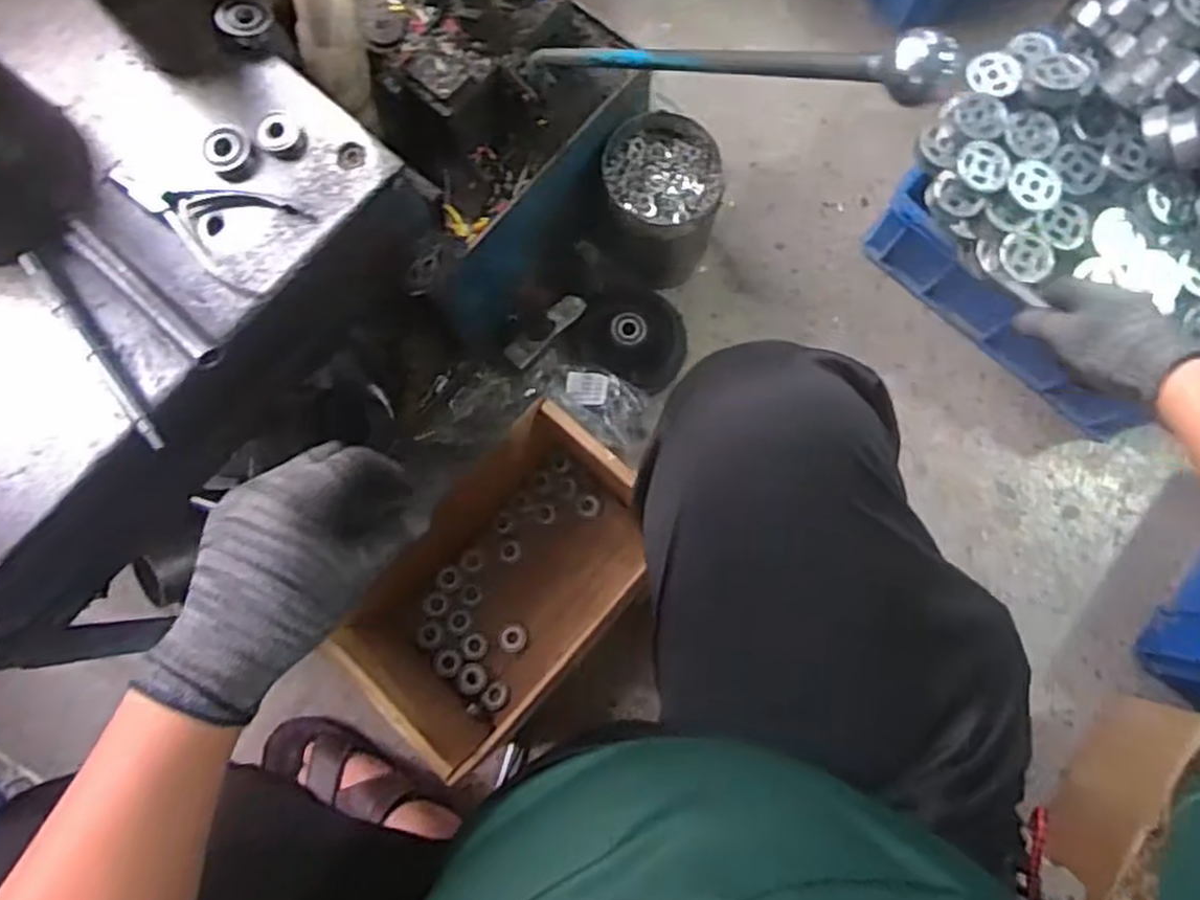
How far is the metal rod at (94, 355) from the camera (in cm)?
49.5
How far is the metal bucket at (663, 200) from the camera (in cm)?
87.6
